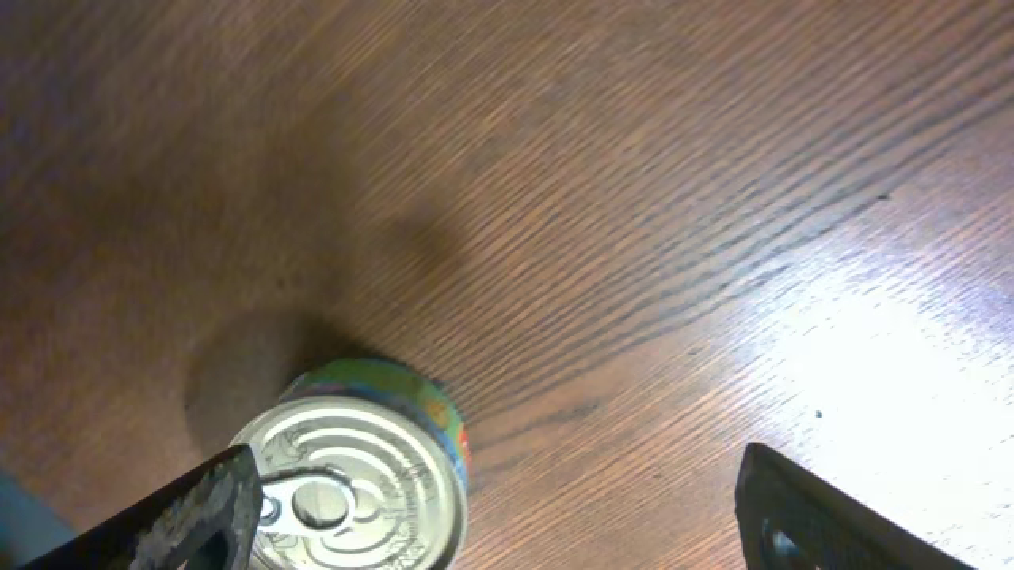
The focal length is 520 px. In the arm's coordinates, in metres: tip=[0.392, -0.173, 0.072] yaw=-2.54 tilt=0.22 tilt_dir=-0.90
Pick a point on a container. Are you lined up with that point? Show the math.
Container: at (360, 440)
Where the gripper would land: (506, 336)
Gap right in the image ~ -0.042 m
Gap up in the image ~ -0.022 m
Image right, in the arm's axes = (cos(yaw), sin(yaw)) = (cos(-2.54), sin(-2.54)) = (-0.824, -0.566)
Image up, in the arm's axes = (-sin(yaw), cos(yaw)) = (0.566, -0.824)
Move = gap right * image right + gap up * image up = -0.042 * (-0.824, -0.566) + (-0.022) * (0.566, -0.824) = (0.022, 0.042) m
Target = tip + move = (0.392, -0.173) + (0.022, 0.042) = (0.414, -0.131) m
Length of the move = sqrt(0.022**2 + 0.042**2) = 0.047 m
Lined up (within 0.02 m)? 0.047 >= 0.02, so no
